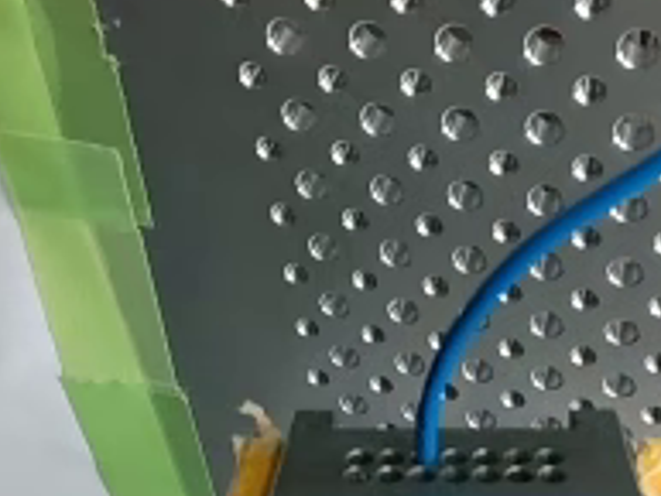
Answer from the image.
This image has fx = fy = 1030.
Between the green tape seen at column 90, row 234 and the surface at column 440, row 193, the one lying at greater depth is the green tape seen at column 90, row 234.
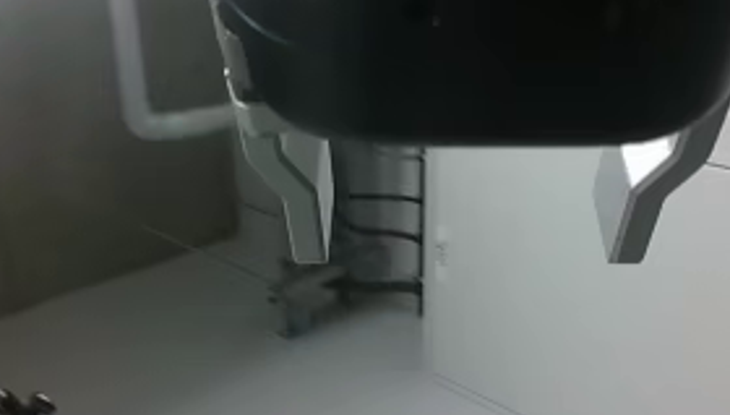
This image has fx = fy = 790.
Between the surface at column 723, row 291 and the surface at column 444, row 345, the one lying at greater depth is the surface at column 444, row 345.
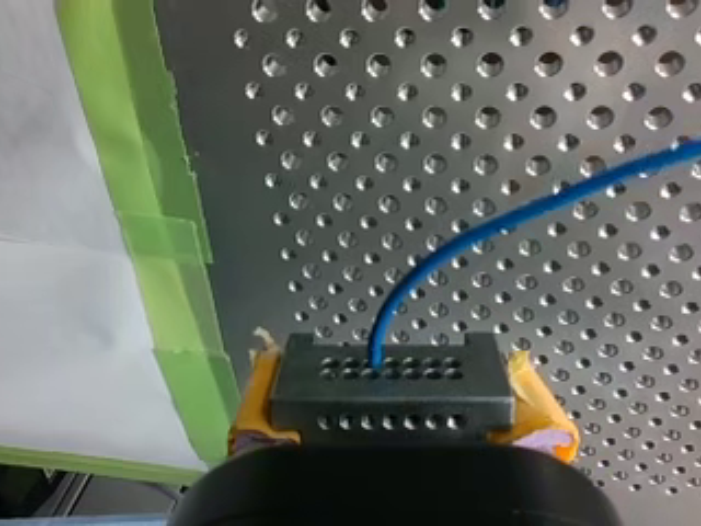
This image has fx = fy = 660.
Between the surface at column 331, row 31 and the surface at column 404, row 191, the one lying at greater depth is the surface at column 404, row 191.
